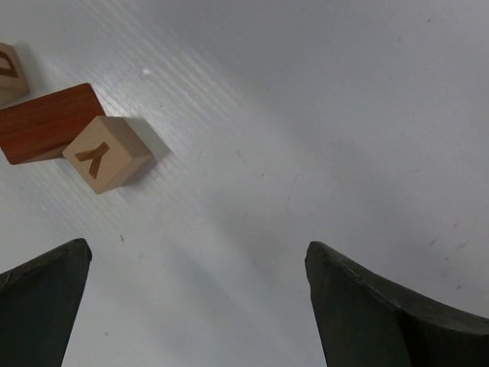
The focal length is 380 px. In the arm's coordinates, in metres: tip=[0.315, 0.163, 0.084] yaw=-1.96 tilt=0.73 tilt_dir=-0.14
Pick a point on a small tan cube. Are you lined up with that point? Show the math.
Small tan cube: at (108, 152)
Spot straight below the gripper: (229, 212)
Offset right in the picture: about -0.058 m
Offset up in the picture: about 0.034 m
Picture right, in the arm's axes = (cos(yaw), sin(yaw)) = (cos(-1.96), sin(-1.96)) = (-0.379, -0.925)
Picture up, in the arm's axes = (-sin(yaw), cos(yaw)) = (0.925, -0.379)
Move = offset right * picture right + offset up * picture up = -0.058 * (-0.379, -0.925) + 0.034 * (0.925, -0.379) = (0.053, 0.041) m
Target = tip + move = (0.315, 0.163) + (0.053, 0.041) = (0.368, 0.204) m
Length of the move = sqrt(0.053^2 + 0.041^2) = 0.067 m
Lined up (within 0.02 m)? 0.067 >= 0.02, so no
